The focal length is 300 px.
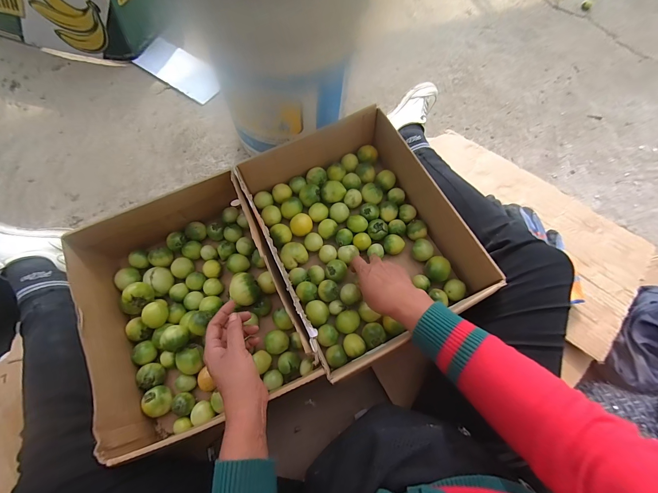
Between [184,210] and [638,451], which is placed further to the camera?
[184,210]

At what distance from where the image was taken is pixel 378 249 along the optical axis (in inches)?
20.14

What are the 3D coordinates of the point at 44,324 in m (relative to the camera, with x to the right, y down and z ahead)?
(-0.425, 0.117, 0.445)

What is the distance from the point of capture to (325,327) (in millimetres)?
462

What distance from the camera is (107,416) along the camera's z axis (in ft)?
1.184

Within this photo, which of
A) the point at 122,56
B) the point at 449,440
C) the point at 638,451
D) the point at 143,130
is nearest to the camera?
the point at 638,451

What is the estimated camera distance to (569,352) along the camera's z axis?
0.488 meters

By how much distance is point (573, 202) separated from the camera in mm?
612

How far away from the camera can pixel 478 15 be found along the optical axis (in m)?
1.043

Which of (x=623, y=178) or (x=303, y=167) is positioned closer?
(x=303, y=167)

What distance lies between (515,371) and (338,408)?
29.8 cm

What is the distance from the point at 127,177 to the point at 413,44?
36.65 inches

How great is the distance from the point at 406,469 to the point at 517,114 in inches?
36.90

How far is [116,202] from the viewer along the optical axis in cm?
67.9

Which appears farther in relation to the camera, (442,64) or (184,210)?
(442,64)

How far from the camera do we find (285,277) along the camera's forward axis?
411 millimetres

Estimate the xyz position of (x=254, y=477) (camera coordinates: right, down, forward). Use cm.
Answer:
(-7.6, 23.6, 30.3)

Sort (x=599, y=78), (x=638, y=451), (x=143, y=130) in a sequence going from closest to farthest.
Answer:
(x=638, y=451) → (x=143, y=130) → (x=599, y=78)

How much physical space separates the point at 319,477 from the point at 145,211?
17.53 inches

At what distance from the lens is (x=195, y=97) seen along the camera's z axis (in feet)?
2.696

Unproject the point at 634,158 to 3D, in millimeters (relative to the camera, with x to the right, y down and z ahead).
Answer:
(825, -238, 805)

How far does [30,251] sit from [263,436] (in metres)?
0.523

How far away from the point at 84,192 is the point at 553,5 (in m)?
1.660
